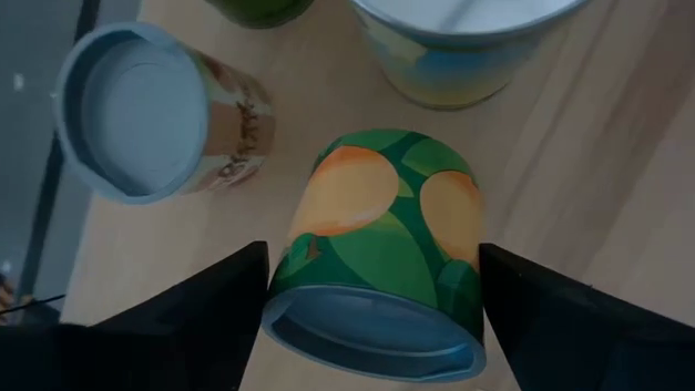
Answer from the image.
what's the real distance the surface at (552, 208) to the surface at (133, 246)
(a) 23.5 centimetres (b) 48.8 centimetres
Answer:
a
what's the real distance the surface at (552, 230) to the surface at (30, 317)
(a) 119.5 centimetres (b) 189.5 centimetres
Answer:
b
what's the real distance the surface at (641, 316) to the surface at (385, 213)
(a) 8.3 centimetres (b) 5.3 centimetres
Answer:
b
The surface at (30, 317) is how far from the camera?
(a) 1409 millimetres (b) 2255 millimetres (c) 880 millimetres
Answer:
a
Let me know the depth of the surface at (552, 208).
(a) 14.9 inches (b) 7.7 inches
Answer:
b
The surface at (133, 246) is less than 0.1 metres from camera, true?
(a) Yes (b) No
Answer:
b
